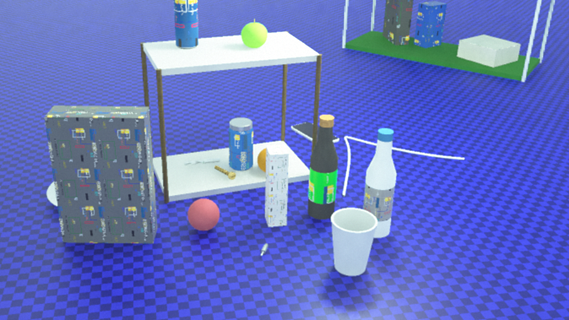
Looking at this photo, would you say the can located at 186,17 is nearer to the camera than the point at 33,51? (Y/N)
Y

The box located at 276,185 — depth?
approx. 1.28 m

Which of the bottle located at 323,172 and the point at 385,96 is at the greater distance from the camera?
the point at 385,96

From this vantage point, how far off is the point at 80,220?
approx. 1.22 m

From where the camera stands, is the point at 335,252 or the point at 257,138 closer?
the point at 335,252

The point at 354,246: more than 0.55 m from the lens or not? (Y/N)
Y

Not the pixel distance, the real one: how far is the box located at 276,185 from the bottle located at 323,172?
approx. 0.11 m

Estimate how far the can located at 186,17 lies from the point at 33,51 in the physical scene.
approx. 1.33 m

